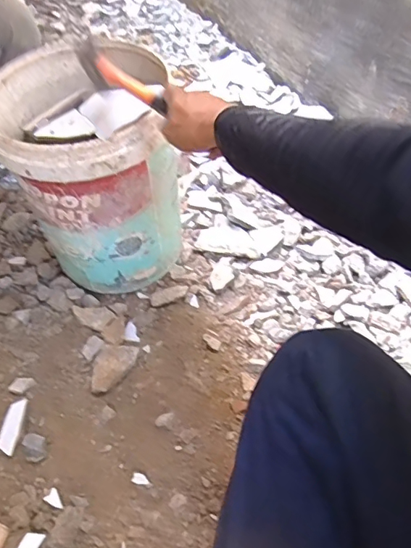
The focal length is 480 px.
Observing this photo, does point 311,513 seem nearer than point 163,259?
Yes

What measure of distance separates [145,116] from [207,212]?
42.2 centimetres

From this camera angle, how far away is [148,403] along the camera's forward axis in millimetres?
801

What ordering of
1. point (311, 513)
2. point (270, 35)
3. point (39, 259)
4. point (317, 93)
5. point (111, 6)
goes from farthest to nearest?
point (111, 6) > point (270, 35) > point (317, 93) > point (39, 259) > point (311, 513)

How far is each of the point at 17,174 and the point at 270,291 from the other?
1.683 feet

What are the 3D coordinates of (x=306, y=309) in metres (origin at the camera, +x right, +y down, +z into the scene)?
(0.196, 0.071, 0.945)

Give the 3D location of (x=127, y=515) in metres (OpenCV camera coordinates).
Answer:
(-0.112, 0.349, 0.682)

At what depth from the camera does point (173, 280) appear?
0.97m

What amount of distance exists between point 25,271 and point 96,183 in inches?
13.63

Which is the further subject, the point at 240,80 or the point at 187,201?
the point at 240,80

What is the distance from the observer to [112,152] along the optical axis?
685 millimetres

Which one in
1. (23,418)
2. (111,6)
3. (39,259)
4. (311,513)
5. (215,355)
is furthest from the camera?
(111,6)

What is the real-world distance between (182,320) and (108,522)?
1.197 feet

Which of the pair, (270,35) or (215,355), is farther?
(270,35)

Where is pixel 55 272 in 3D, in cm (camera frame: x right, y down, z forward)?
(-30.4, -0.2, 97.4)

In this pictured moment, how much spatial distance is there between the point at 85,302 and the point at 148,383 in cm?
21.5

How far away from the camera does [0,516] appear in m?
0.68

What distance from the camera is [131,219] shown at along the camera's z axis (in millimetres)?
803

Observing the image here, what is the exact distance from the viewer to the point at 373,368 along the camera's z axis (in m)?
0.49

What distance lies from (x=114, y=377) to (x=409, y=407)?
0.50 m

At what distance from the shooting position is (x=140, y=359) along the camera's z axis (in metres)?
0.84

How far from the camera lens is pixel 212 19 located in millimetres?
1767

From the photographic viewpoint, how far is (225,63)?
157.2cm
